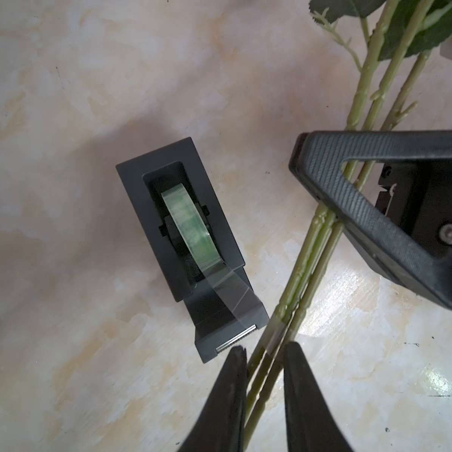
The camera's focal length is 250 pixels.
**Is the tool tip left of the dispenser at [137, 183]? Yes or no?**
No

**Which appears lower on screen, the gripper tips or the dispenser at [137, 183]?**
The gripper tips

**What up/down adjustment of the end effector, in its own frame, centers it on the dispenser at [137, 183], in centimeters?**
Up by 4.2 cm

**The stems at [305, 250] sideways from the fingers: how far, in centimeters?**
Right by 1.7 cm

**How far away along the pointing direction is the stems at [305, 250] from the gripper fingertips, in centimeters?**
Approx. 1.9 cm

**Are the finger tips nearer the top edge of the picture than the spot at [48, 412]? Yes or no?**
Yes

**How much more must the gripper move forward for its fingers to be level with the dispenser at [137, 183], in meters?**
Approx. 0.067 m

